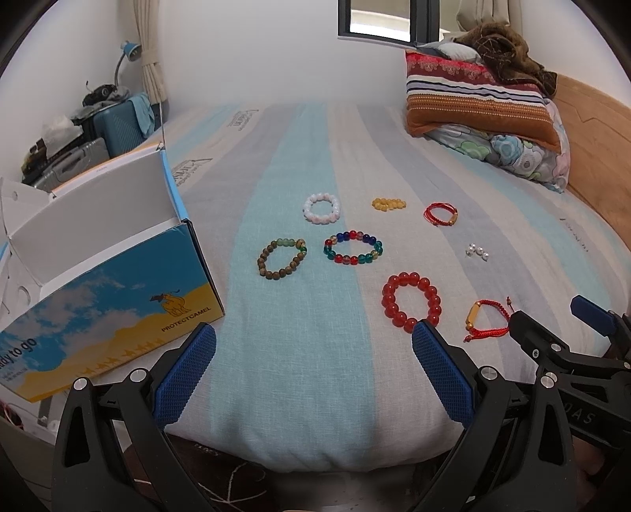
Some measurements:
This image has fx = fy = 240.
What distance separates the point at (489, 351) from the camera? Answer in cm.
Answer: 19 centimeters
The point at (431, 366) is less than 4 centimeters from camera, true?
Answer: Nope
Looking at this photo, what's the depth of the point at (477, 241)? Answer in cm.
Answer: 32 centimeters
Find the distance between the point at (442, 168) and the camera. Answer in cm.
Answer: 56 centimeters
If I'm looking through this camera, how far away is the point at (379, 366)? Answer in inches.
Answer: 8 inches
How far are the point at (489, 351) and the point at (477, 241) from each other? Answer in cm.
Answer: 19 centimeters
